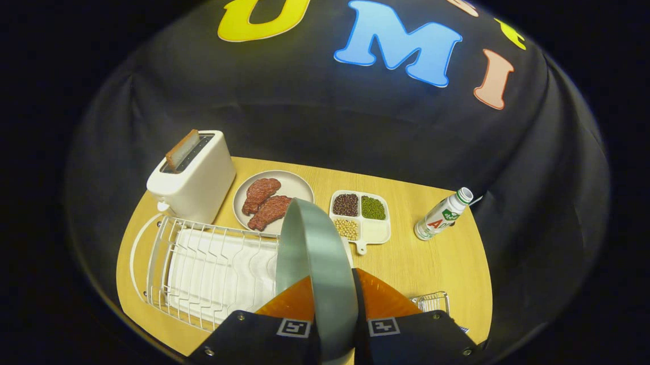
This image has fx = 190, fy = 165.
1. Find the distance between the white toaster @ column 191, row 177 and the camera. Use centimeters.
29.2 cm
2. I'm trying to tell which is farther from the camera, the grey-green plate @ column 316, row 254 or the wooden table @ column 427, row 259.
the wooden table
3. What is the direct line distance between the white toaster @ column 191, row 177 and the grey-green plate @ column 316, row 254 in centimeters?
32.5 cm
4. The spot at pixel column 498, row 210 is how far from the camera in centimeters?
58.0 cm
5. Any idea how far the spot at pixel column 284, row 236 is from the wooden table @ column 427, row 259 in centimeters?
38.7 cm
